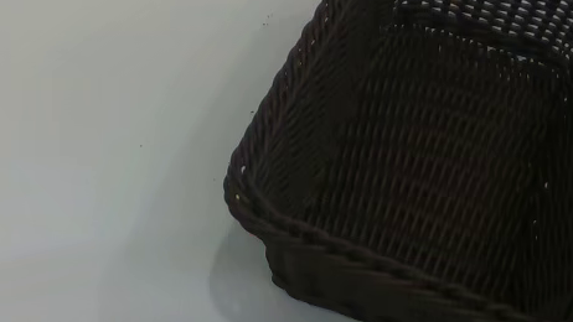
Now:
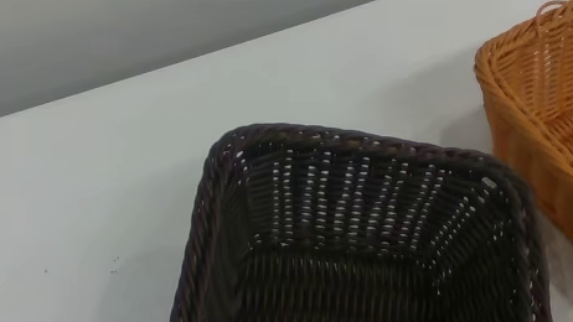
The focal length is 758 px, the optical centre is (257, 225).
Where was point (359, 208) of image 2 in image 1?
[509, 0]
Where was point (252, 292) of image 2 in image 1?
[387, 59]
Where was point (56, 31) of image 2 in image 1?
out of view
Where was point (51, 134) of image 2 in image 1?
out of view
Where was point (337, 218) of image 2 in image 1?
[485, 8]
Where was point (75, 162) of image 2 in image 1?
out of view
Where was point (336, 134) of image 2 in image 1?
out of view
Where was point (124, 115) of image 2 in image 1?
out of view
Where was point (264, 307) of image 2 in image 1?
[395, 73]
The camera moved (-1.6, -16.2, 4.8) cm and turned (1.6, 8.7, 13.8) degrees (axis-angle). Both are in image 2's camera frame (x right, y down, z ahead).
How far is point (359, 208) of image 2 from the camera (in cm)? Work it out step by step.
Same point in image 1: (509, 0)
Lens distortion: small
Without the rotation = (509, 0) rotated by (-1.6, -8.7, -13.8) degrees = (331, -8)
Parallax in y = -8 - 208 = -216 px
Pixels from centre = -8 - 225 = -233 px
Depth = (focal length × move down - pixels from centre × move ahead) / parallax = (758 × (-16.2) - (-233) × 4.8) / (-216) = (-12279.6 - (-1118.4)) / (-216) = -11161.2 / (-216) = 51.7 cm
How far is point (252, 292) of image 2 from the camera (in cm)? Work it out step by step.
Same point in image 1: (387, 59)
Lens distortion: small
Without the rotation = (387, 59) rotated by (-1.6, -8.7, -13.8) degrees = (231, 70)
Parallax in y = 70 - 292 = -222 px
Pixels from centre = 70 - 225 = -155 px
Depth = (focal length × move down - pixels from centre × move ahead) / parallax = (758 × (-16.2) - (-155) × 4.8) / (-222) = (-12279.6 - (-744)) / (-222) = -11535.6 / (-222) = 52.0 cm
